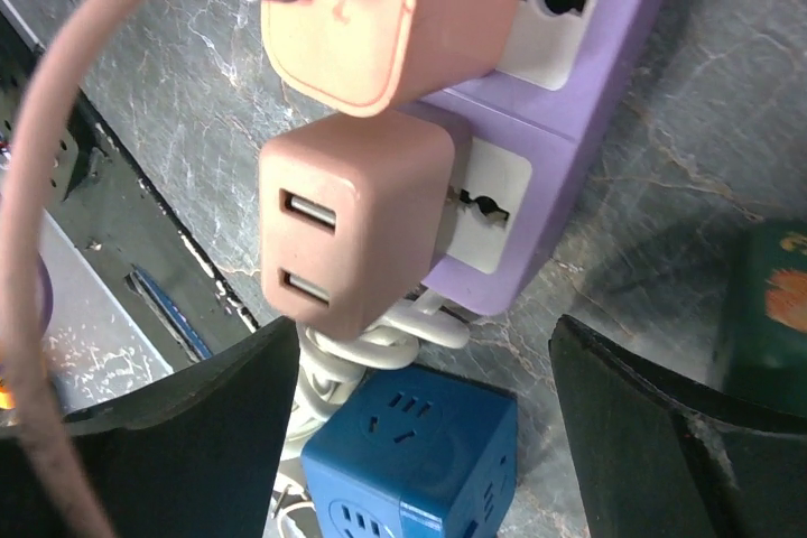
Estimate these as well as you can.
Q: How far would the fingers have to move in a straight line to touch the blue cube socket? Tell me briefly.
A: 49mm from the fingertips.
